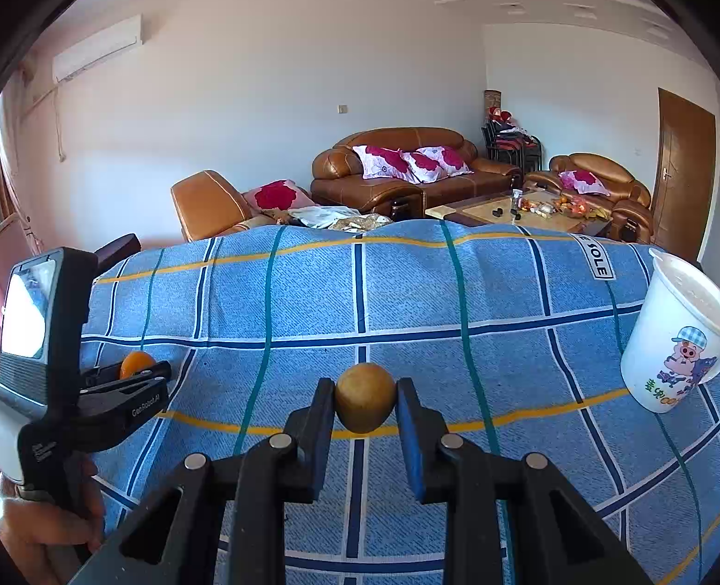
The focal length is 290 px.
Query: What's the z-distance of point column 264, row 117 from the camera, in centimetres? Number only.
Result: 199.5
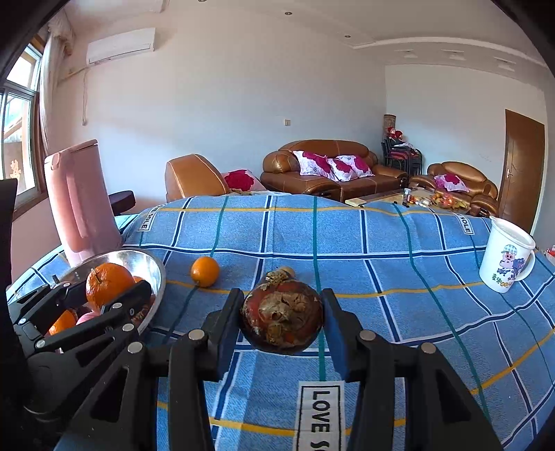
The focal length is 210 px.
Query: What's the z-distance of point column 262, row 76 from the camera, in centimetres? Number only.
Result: 212.6
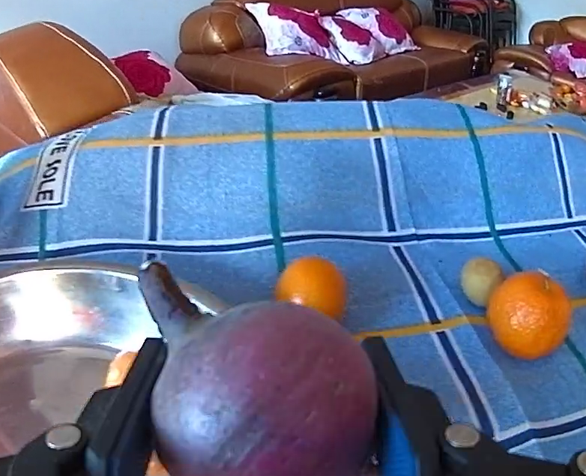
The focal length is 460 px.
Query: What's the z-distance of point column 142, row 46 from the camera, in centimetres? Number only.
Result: 228.5
